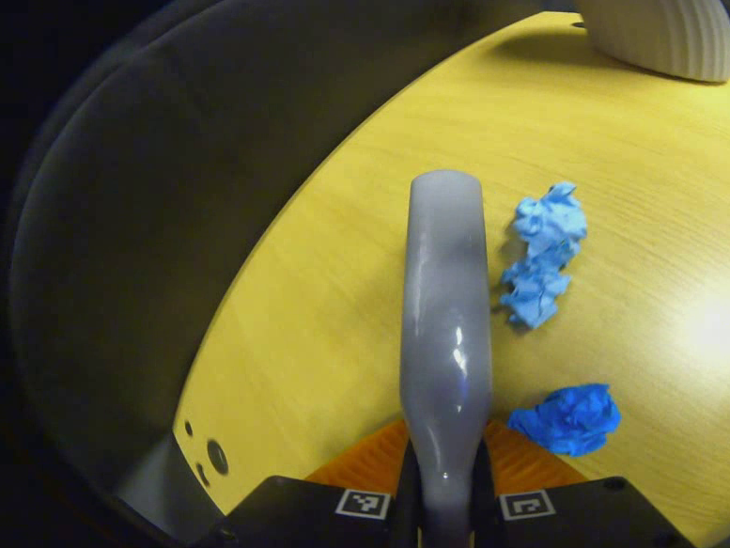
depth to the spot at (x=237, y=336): 25 centimetres.
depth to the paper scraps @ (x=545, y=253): 12 centimetres.
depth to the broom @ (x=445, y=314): 10 centimetres.
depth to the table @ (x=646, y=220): 10 centimetres.
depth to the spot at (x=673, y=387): 7 centimetres.
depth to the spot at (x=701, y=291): 7 centimetres.
